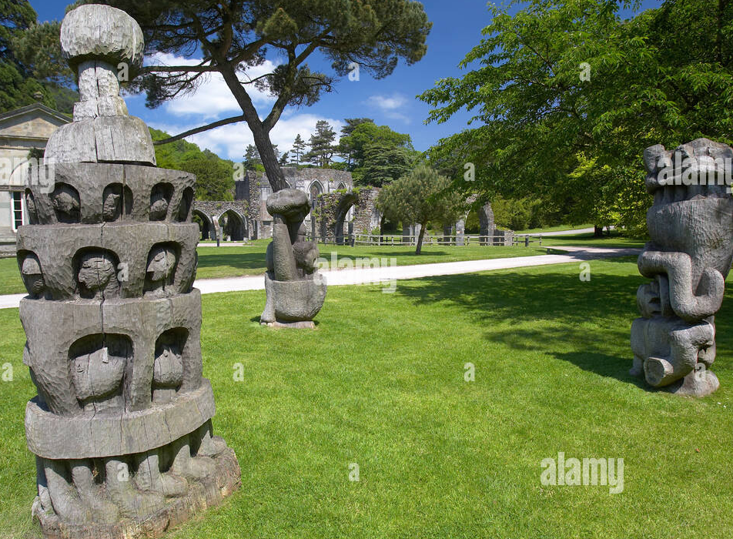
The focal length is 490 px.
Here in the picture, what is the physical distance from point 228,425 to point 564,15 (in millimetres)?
10602

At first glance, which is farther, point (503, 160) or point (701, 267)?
point (503, 160)

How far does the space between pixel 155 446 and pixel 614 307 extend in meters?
10.1

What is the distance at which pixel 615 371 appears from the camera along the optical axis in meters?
6.26

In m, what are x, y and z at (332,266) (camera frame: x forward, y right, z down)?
(19.56, -1.39, -0.07)

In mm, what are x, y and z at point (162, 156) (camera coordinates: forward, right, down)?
(36797, -15238, -8328)

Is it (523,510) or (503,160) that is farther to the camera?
(503,160)

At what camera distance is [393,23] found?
57.5 ft

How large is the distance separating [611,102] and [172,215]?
803 cm

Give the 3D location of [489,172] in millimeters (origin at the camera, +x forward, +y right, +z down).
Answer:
(11680, 2861, -2224)

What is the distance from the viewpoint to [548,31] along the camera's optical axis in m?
10.4

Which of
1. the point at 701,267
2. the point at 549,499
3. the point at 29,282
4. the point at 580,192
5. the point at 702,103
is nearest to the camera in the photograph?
the point at 29,282

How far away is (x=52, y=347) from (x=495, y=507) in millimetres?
3090

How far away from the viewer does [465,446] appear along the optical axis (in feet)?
14.0

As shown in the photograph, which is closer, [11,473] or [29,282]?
[29,282]

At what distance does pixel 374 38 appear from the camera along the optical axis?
17.5m

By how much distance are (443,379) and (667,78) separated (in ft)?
21.3

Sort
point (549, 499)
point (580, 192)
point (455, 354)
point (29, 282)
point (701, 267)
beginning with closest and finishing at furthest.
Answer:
point (29, 282) < point (549, 499) < point (701, 267) < point (455, 354) < point (580, 192)

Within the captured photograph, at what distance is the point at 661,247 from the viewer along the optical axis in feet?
18.4

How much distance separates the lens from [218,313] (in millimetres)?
9755

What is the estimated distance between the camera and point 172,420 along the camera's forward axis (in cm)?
316

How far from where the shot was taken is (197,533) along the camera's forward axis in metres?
3.00

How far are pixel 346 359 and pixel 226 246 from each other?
27.4m
